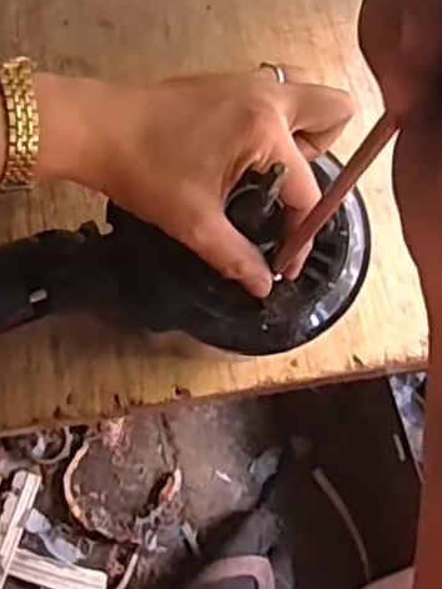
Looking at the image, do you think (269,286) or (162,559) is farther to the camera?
(162,559)

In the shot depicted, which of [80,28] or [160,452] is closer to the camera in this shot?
[80,28]

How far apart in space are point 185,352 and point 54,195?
5.54 inches

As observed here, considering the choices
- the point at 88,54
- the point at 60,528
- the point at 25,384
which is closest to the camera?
the point at 25,384

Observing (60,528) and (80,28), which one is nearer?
(80,28)

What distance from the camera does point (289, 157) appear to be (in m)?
0.302

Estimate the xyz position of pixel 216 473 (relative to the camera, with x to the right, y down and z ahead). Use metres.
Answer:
(-0.011, 0.178, 0.790)

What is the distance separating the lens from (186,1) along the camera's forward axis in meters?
0.538

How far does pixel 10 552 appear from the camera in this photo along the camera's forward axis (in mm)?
731

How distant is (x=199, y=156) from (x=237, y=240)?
0.045 meters

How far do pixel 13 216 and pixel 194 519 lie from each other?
0.422m

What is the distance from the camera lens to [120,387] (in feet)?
1.541

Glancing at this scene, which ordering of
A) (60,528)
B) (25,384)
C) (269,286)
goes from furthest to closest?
(60,528) > (25,384) > (269,286)

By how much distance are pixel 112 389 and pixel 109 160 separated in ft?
0.724

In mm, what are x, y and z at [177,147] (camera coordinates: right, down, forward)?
(-18, -61, 286)

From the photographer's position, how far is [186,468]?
0.787m

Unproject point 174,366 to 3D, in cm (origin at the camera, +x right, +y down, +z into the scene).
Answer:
(-3.3, 4.4, 47.8)

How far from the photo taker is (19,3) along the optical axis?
1.683ft

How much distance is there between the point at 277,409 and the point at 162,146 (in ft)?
1.829

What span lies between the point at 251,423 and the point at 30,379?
1.271 feet

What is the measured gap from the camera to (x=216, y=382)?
48.1cm

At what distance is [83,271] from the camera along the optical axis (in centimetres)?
35.3

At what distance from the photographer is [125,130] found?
11.06 inches
